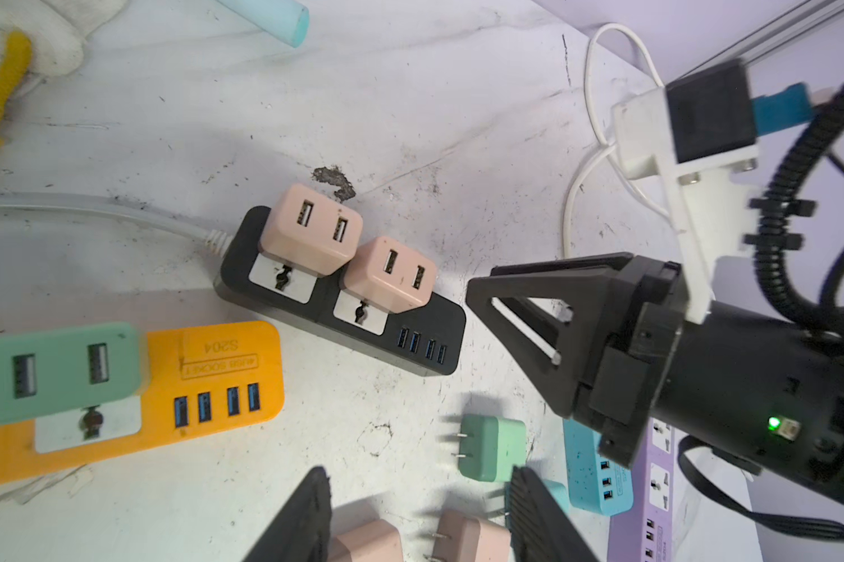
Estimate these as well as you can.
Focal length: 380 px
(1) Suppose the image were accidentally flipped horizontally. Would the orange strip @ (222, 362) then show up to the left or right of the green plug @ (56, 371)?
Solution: left
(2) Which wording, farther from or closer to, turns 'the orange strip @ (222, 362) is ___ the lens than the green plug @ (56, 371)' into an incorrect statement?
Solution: closer to
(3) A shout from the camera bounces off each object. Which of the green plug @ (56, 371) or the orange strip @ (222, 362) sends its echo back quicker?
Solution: the green plug
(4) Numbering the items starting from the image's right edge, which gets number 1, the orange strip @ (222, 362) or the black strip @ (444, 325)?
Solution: the black strip
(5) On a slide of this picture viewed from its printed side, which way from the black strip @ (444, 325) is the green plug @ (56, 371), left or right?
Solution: left
